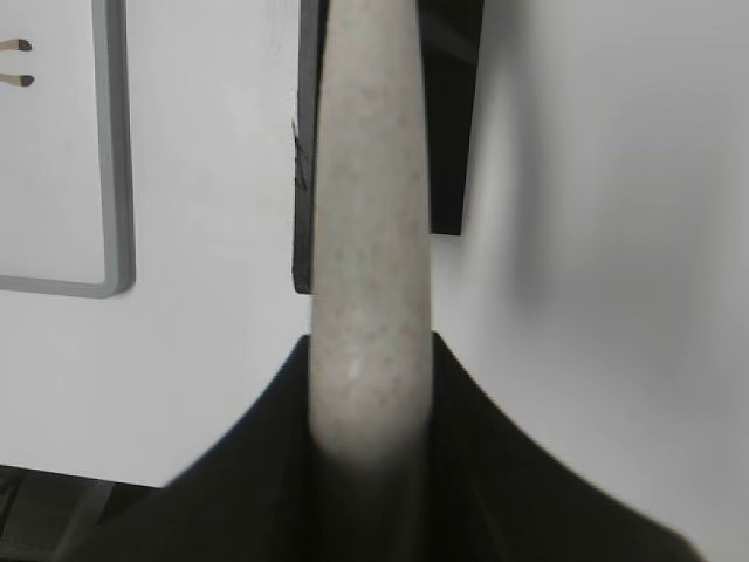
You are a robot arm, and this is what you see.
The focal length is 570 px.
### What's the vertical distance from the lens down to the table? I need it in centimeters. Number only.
27.0

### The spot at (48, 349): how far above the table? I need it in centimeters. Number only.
0.0

